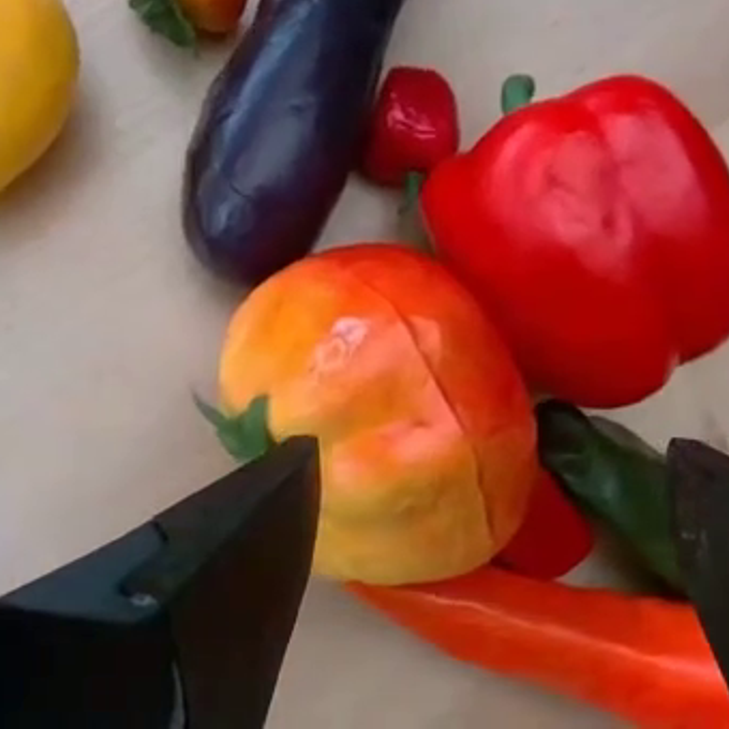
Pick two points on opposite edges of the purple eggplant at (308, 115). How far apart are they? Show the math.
True span ≈ 3.9 cm
Opposite edges: (212, 82), (362, 134)
Apparent span = √((362 - 212)² + (134 - 82)²) = 159 px
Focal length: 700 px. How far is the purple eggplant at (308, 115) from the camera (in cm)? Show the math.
Depth = focal length · true span / apparent span = 700 · 3.9 / 159 = 17.2 cm
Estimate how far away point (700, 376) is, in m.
0.24
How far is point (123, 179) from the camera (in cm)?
19.1
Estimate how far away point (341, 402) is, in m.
0.14
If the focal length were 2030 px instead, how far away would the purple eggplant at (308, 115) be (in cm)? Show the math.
Depth = focal length · true span / apparent span = 2030 · 3.9 / 159 = 49.8 cm
